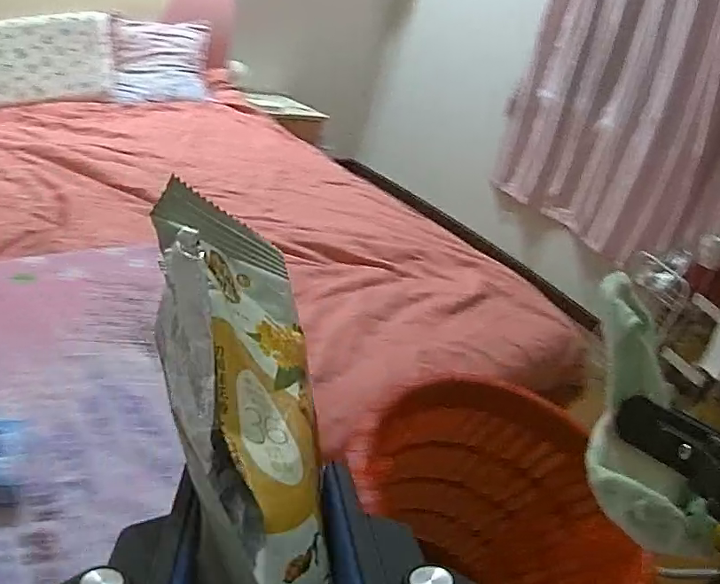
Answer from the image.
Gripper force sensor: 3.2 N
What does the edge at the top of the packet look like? It has a jagged, zigzag edge.
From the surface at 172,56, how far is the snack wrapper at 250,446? 7.8 feet
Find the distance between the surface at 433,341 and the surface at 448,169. 7.1 feet
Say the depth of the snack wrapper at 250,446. 0.3 feet
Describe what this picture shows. A gripper holds an opened yellow, white and grey packet in a bedroom, with a bed, an orange-red basket and a pink curtain in view.
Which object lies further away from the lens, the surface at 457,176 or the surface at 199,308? the surface at 457,176
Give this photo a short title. Gripper Holding a Packet in a Bedroom.
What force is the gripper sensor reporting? The gripper force sensor reports 3.2 N.
